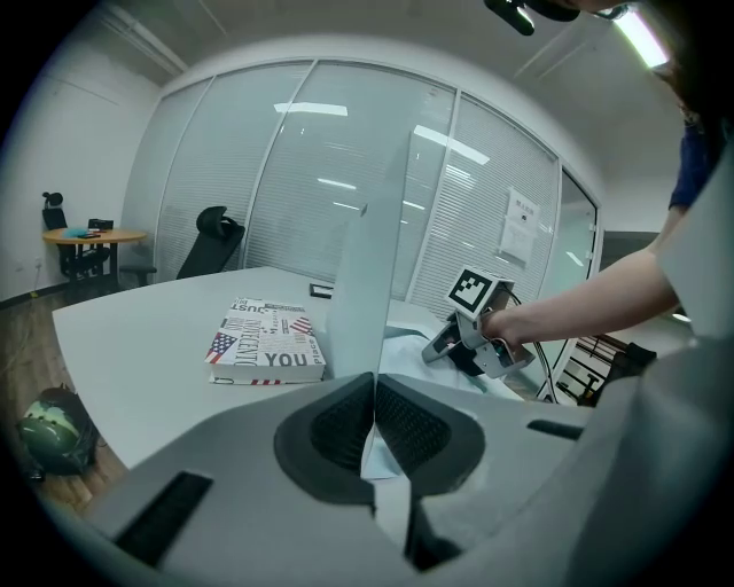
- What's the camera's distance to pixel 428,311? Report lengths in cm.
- 95 cm.
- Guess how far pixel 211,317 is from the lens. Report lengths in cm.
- 31 cm.
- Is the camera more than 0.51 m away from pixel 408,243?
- Yes.
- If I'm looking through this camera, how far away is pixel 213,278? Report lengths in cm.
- 52 cm.
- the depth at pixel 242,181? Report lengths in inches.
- 34 in.
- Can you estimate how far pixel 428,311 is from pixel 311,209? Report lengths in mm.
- 891 mm.
